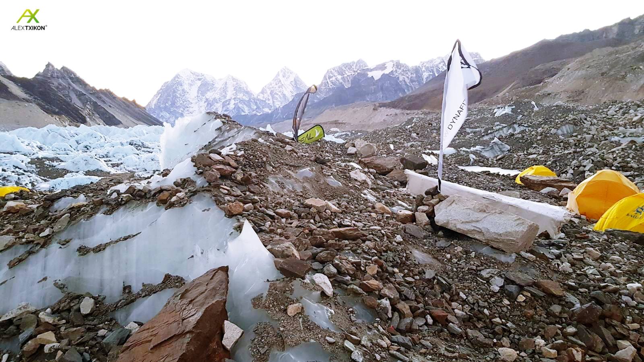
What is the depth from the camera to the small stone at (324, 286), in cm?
204.3
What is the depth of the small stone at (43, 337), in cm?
181.3
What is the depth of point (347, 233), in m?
2.736
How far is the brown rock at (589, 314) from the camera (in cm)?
210.7
